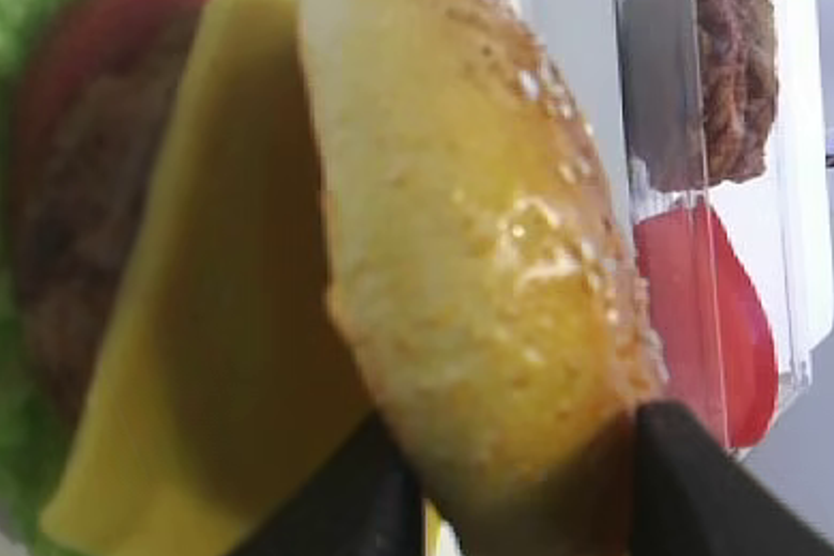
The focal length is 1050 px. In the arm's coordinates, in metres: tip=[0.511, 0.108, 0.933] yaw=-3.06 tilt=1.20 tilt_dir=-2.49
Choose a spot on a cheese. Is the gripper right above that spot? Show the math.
Cheese: at (202, 371)
Spot straight below the gripper: (525, 518)
Gap right in the picture ≈ -0.019 m
Gap up in the picture ≈ 0.018 m
Picture right, in the arm's axes = (cos(yaw), sin(yaw)) = (cos(-3.06), sin(-3.06)) = (-0.997, -0.082)
Picture up, in the arm's axes = (-sin(yaw), cos(yaw)) = (0.082, -0.997)
Move = gap right × picture right + gap up × picture up = -0.019 × (-0.997, -0.082) + 0.018 × (0.082, -0.997) = (0.020, -0.016) m
Target = tip + move = (0.511, 0.108) + (0.020, -0.016) = (0.531, 0.092) m
Distance to move = √(0.020² + (-0.016)²) = 0.026 m
Lined up (within 0.02 m)? 0.026 ≥ 0.02, so no
